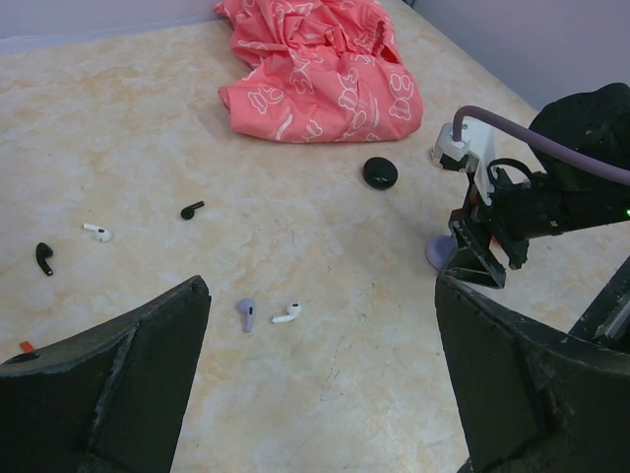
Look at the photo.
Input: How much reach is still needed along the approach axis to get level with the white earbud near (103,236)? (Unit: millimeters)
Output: 165
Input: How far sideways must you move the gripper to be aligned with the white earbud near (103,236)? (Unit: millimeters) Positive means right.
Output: -221
